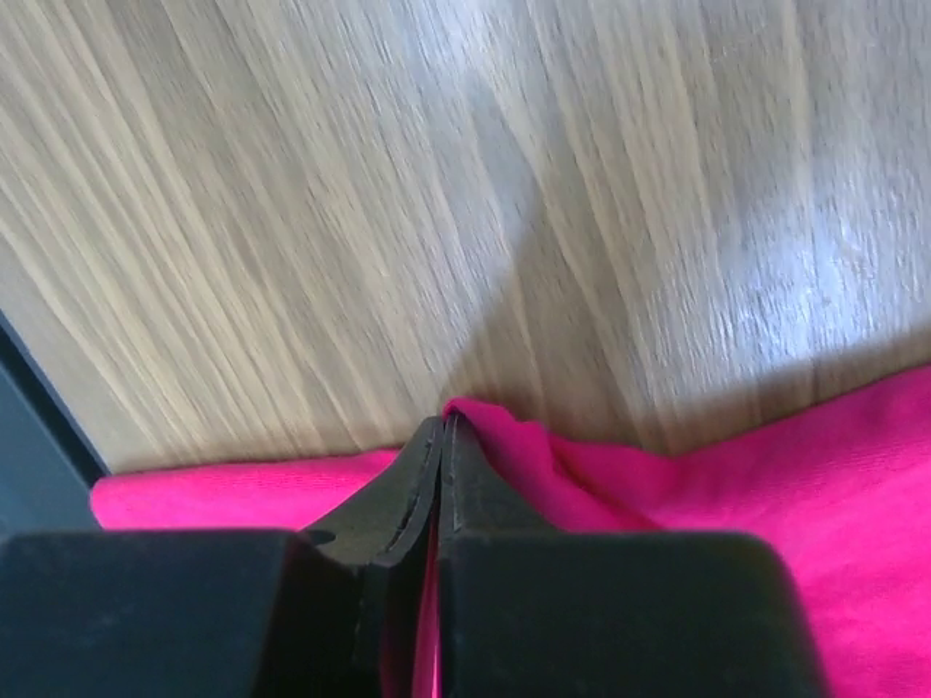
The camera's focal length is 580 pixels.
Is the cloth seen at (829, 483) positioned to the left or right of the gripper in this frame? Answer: right
